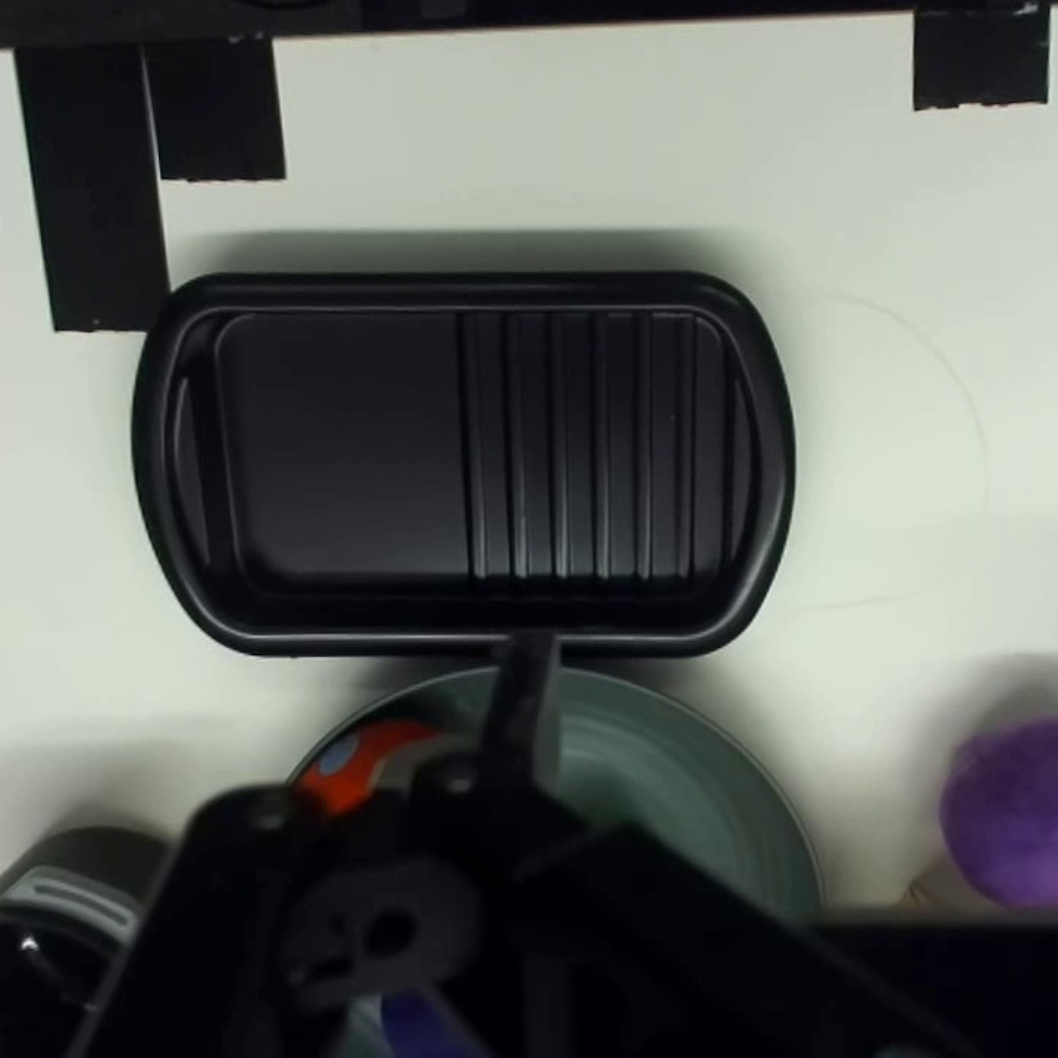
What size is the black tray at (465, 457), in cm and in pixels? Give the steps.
True size ~ 25.5 cm
Edges: (135, 464), (791, 464)
Apparent size = 791 - 135 = 656 px
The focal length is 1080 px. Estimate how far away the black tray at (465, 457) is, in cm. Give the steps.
Distance = focal length * true size / apparent size = 1080 * 25.5 / 656 = 42.0 cm
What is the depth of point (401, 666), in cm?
47.6
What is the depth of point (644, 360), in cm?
43.0
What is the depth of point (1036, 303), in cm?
42.5
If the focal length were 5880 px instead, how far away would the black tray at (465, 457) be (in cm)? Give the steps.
Distance = focal length * true size / apparent size = 5880 * 25.5 / 656 = 228.6 cm
